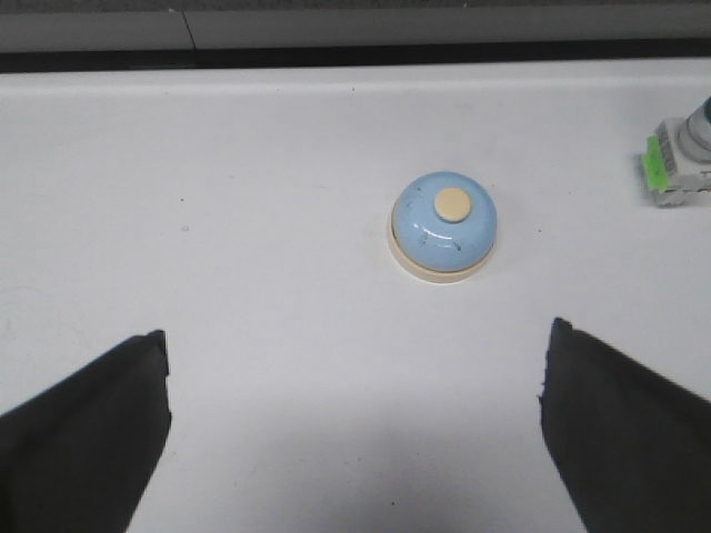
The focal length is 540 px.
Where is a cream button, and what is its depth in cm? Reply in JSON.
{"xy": [452, 202], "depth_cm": 29.1}
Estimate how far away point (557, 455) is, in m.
0.10
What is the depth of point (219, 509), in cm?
27.0
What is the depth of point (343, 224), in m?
0.33
